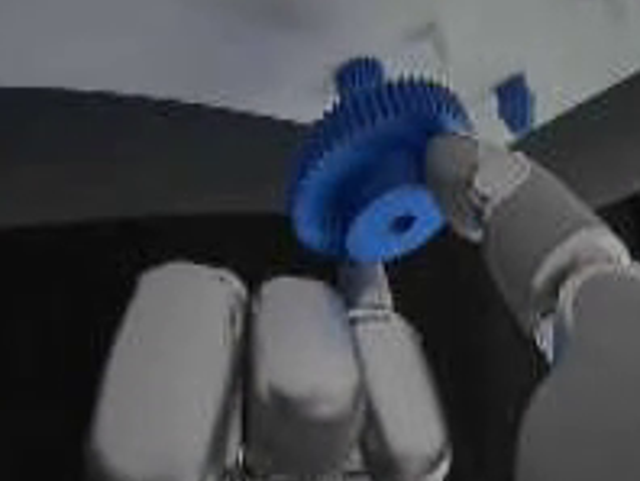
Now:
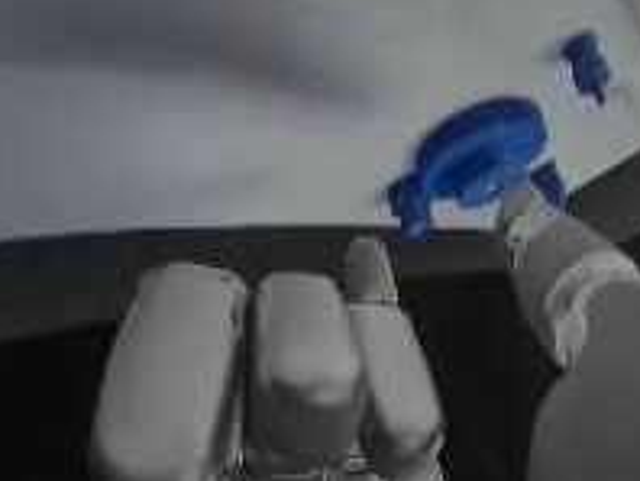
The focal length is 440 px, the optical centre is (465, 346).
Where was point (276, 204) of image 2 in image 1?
[214, 78]
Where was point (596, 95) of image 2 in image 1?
out of view
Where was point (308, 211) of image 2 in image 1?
[251, 93]
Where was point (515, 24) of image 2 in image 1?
out of view
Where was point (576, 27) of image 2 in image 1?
out of view
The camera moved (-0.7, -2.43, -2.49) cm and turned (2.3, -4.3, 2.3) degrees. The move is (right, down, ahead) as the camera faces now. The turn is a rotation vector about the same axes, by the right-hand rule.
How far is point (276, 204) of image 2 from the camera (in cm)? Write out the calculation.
Match in image 1: (214, 78)
Lens distortion: too large to triangulate
Estimated depth ≈ 17.6 cm
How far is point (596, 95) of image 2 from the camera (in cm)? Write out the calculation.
Match in image 1: out of view, so can't triangulate
Estimated depth ≈ 14.2 cm
